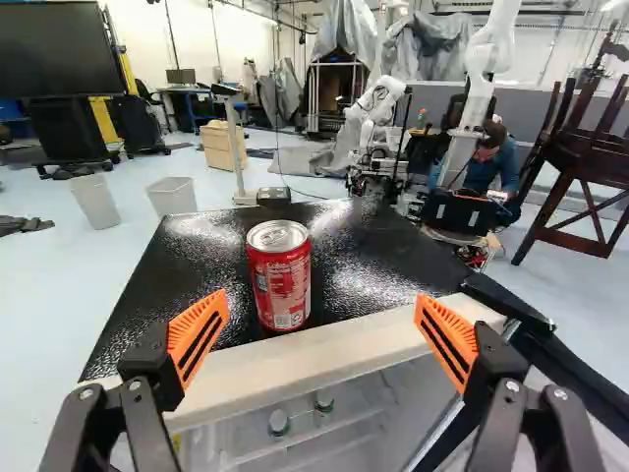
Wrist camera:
nearer item, the spot at column 121, row 138 vs the red drink can near column 279, row 277:
The red drink can near column 279, row 277.
camera range to the spot at column 338, row 84:
454.5 cm.
depth of the spot at column 377, row 436:
63.9 cm.
depth to the spot at column 217, row 72:
605.6 cm.
camera range to the spot at column 350, row 459:
65.0 cm.
nearer the camera, the spot at column 128, row 311 or the spot at column 82, row 415:
The spot at column 82, row 415.
the spot at column 338, row 84 distance from the spot at column 217, row 72:
369.6 cm.
